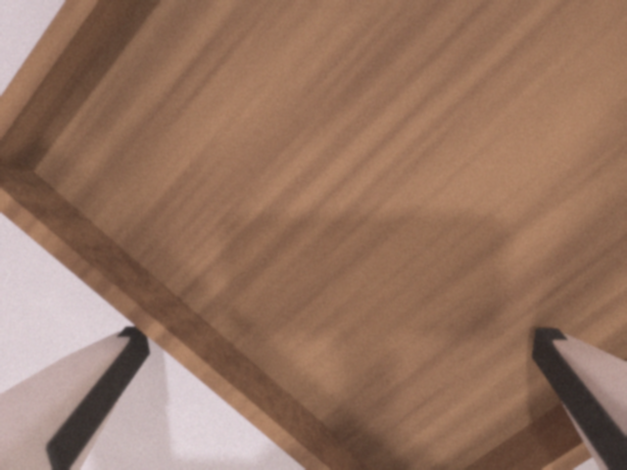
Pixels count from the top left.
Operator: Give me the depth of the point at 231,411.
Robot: about 0.13 metres
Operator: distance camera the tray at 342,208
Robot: about 0.11 metres
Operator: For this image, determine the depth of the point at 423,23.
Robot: about 0.10 metres
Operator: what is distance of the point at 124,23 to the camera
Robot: about 0.10 metres
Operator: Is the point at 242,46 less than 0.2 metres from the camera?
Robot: yes
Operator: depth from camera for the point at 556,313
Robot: about 0.11 metres
